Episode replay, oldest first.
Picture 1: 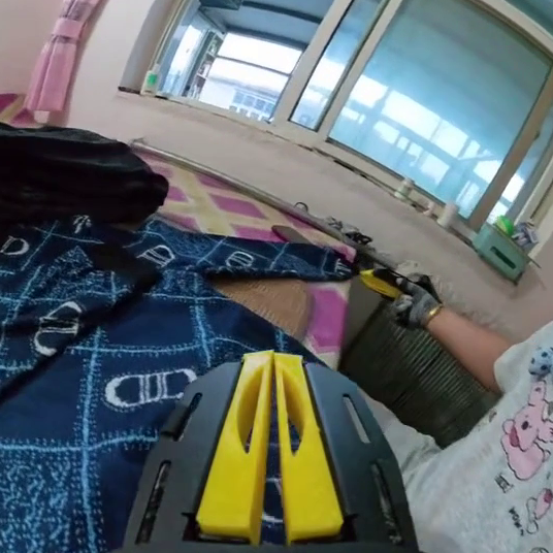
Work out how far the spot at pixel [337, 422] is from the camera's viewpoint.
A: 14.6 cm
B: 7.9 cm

B

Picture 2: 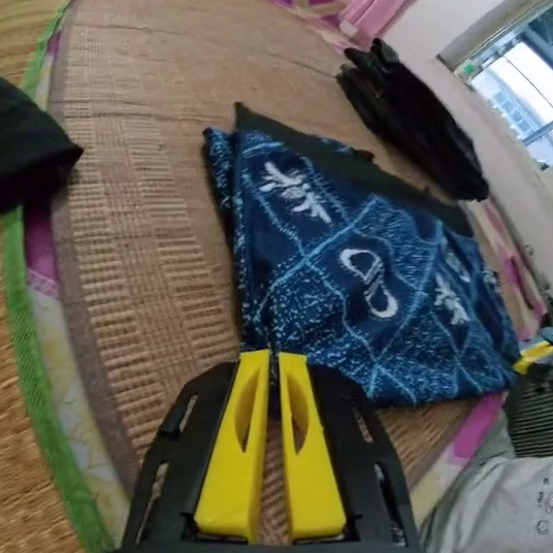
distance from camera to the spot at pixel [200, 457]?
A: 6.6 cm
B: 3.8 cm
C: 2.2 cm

A

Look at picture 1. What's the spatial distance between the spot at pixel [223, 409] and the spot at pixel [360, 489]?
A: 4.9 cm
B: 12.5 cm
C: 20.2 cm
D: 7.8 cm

A

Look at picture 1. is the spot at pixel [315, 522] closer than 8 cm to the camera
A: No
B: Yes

B

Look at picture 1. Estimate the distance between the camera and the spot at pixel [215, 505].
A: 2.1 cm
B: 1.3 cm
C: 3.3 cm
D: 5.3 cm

D

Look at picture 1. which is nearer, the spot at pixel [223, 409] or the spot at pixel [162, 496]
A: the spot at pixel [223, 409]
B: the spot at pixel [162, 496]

B

